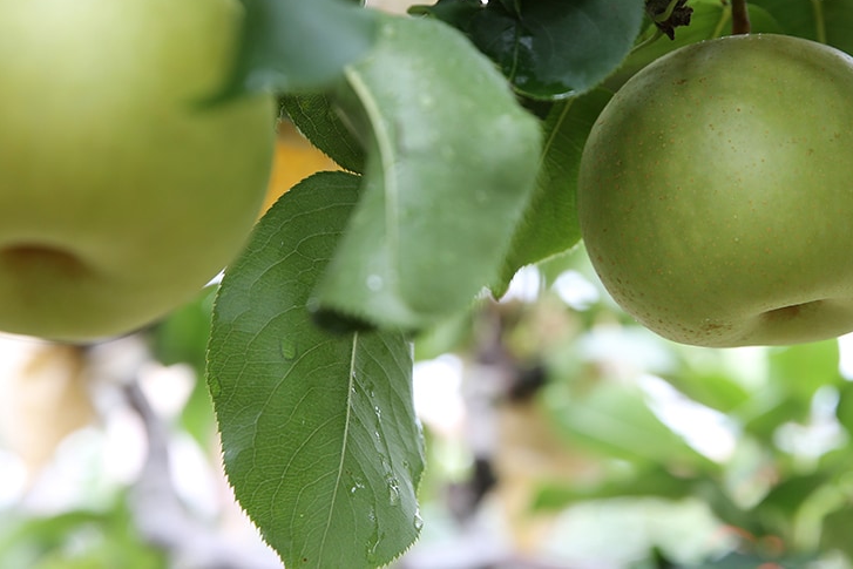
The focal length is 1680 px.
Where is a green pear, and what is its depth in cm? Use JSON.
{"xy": [41, 131], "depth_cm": 28.6}
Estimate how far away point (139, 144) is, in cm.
29.1
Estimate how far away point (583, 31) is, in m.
0.411
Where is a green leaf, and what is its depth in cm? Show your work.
Pixel: (431, 177)
Opposite edges: (407, 327), (449, 28)
Size in the image = sqrt((449 - 407)^2 + (327 - 28)^2) = 302 px
True size ≈ 5.6 cm
Depth = focal length * true size / size in the image = 1680 * 5.6 / 302 = 31.2 cm
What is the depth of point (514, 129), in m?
0.315
